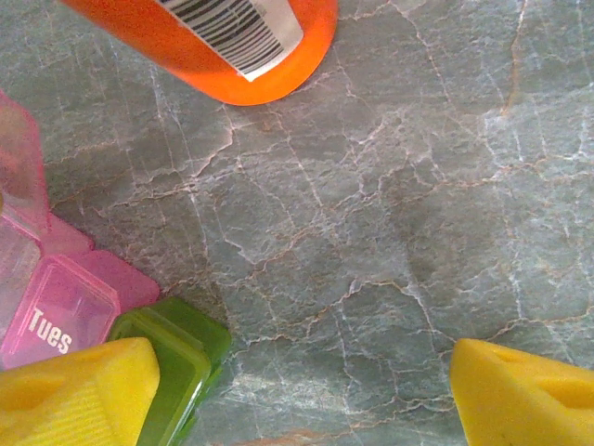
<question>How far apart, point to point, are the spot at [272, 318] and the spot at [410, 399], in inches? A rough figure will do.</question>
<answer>The distance is about 2 in.</answer>
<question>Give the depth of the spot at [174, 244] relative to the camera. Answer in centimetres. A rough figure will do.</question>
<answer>I'd say 12 cm.</answer>
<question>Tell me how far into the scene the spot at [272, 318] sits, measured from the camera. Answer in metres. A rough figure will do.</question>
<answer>Roughly 0.11 m.</answer>
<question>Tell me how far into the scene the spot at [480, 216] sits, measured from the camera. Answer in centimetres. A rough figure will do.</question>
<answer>Around 10 cm.</answer>
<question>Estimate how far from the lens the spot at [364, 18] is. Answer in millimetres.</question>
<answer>101 mm or so.</answer>
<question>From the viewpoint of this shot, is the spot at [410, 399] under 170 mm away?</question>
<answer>Yes</answer>
